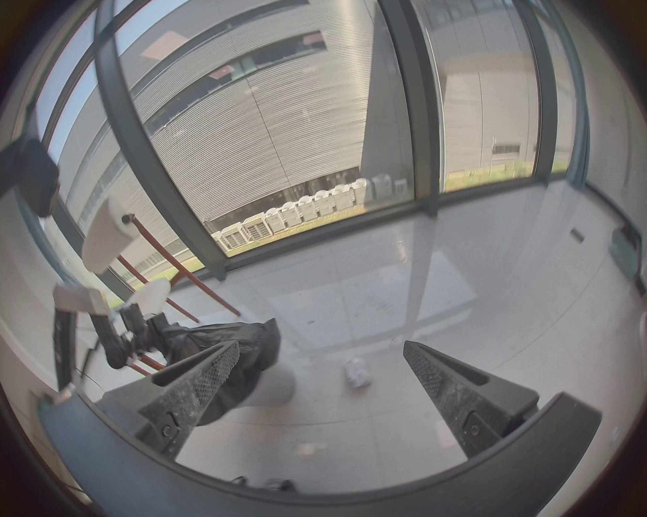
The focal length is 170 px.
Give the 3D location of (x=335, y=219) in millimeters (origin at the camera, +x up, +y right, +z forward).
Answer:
(249, 86, 1056)

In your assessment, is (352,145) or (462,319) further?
(352,145)

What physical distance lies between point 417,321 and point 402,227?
1.802 ft

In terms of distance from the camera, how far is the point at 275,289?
888 mm

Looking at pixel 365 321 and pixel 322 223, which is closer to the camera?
pixel 365 321

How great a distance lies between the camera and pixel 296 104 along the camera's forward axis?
0.648m

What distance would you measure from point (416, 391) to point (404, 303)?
1.051 feet

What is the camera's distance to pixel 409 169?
89.7 cm

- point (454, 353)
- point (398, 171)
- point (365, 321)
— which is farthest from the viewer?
point (398, 171)

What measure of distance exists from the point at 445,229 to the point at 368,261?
47.3 centimetres

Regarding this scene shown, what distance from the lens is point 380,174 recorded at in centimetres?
90.7

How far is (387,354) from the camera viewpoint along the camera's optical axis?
20.51 inches

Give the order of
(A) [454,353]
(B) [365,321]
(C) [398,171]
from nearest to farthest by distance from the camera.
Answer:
(A) [454,353], (B) [365,321], (C) [398,171]

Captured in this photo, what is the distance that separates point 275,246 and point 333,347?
715 millimetres

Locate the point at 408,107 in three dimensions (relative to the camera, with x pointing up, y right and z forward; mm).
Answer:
(796, 453, 669)

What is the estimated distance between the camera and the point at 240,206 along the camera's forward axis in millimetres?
960

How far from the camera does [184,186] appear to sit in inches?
32.21

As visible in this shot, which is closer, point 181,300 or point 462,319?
point 462,319

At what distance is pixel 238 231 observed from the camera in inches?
42.10

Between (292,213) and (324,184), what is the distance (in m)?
0.258

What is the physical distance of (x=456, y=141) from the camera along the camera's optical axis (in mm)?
745

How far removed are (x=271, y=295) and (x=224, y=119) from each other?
92.5cm

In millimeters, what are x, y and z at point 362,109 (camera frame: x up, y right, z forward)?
(738, 200, 680)
